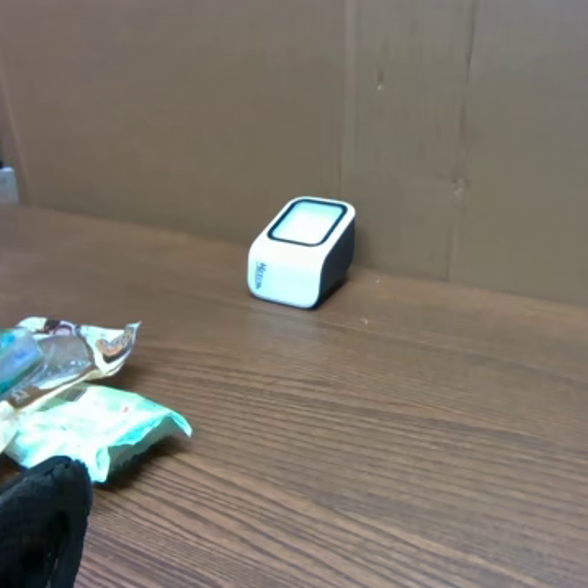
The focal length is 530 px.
Is the gripper's left side, from the camera's view, the side facing the teal pack seen at (97, 425)?
yes
Would a gripper nudging the teal pack seen at (97, 425) straight to the image's closest side edge push it right or left?
left
